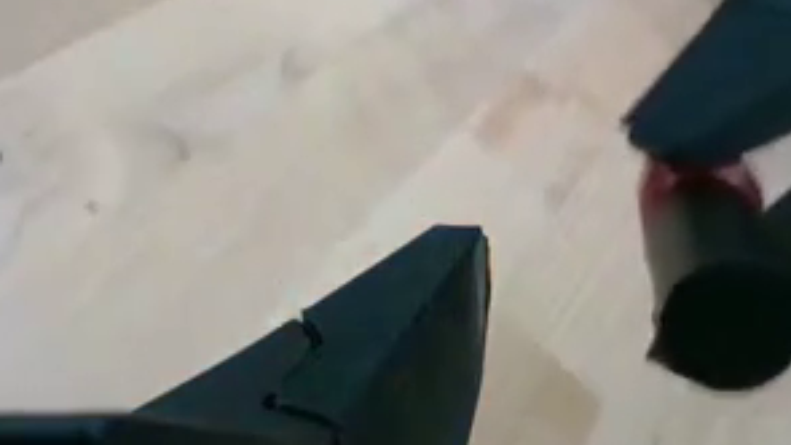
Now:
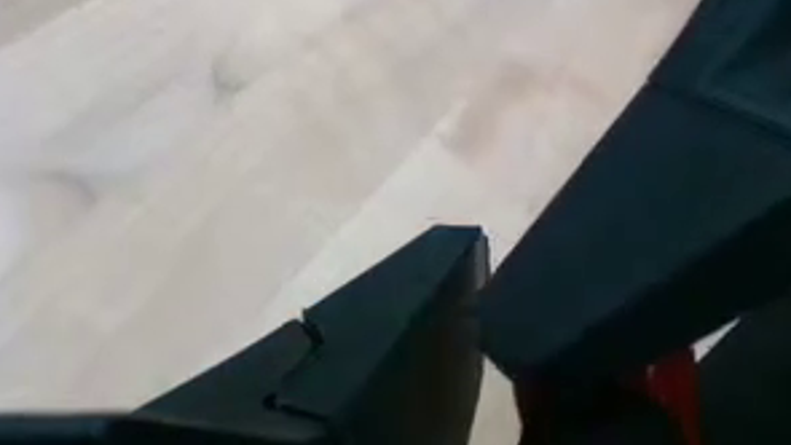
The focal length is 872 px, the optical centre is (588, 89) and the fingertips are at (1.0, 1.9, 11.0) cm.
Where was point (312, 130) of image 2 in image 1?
[365, 115]
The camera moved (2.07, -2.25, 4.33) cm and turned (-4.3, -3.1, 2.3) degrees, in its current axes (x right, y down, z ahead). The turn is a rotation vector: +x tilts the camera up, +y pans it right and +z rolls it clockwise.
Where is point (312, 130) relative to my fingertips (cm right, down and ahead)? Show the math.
In image 1: (365, 115)
Lens distortion: small
With the camera's turn undone = (365, 115) rotated by (4.3, 3.1, -2.3) degrees = (414, 57)
Shift in x = 414 - 312 = 102 px
Pixels from centre = 414 - 588 = -174 px
Depth = (focal length * move right - pixels from centre * move ahead) / shift = (872 * 2.07 - (-174) * 4.33) / 102 = (1805.04 - (-753.42)) / 102 = 2558.46 / 102 = 25.1 cm
Right of the camera = (x - centre x) * depth / focal length = (312 - 588) * 25.1 / 872 = -7.9 cm
Down from the camera = (y - centre y) * depth / focal length = (130 - 89) * 25.1 / 872 = 1.2 cm
Offset = (right, down, depth) - fingertips = (-7.9, 1.2, 25.1) - (1.0, 1.9, 11.0) = (-8.9, -0.7, 14.1) cm
Would closing now pinch that exact spot? no
